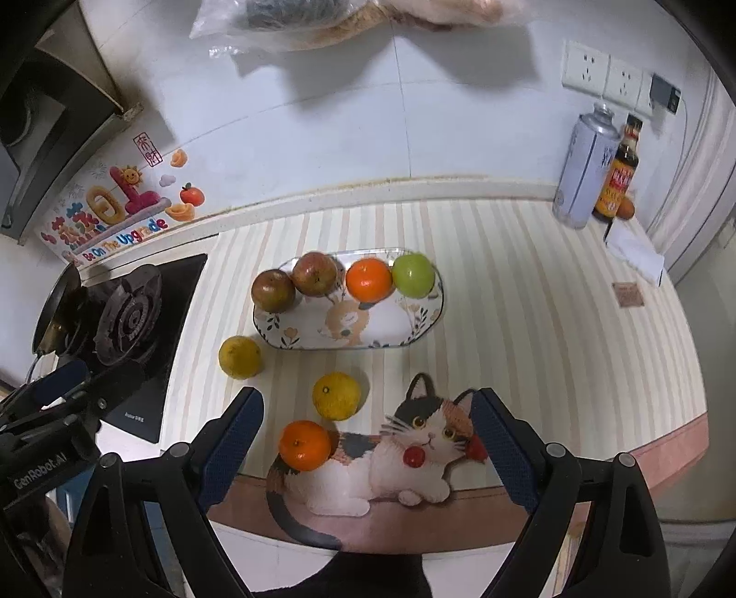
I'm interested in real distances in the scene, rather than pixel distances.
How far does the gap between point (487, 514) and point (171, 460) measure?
341 mm

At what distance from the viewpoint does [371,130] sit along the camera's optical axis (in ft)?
1.289

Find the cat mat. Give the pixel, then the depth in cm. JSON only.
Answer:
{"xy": [414, 441], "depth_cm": 31.6}

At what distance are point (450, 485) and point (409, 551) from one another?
9.9 centimetres

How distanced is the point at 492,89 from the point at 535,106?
8.2 centimetres

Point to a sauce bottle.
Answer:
[618,169]

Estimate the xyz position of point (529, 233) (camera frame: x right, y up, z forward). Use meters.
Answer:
(0.291, 0.140, 0.432)

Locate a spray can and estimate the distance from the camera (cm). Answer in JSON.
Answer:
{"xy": [582, 175], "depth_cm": 32.8}

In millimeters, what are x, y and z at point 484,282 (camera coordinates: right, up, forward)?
(180, 47, 403)

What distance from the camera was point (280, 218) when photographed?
552mm

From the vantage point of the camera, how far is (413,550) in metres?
0.247

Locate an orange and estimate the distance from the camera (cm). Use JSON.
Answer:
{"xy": [305, 445], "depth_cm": 29.0}

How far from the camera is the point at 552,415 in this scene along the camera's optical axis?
0.294m

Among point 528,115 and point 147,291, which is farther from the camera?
point 147,291

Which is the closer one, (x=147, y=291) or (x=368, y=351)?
(x=368, y=351)

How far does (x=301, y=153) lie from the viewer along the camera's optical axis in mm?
432

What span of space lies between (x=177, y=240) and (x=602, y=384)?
2.973 ft

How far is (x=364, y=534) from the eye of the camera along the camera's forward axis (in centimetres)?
26.6

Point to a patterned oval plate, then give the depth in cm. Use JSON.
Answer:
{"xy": [391, 326], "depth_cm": 38.5}

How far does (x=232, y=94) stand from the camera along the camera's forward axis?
309 mm

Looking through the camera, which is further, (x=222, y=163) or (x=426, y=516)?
(x=222, y=163)

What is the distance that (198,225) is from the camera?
552 millimetres
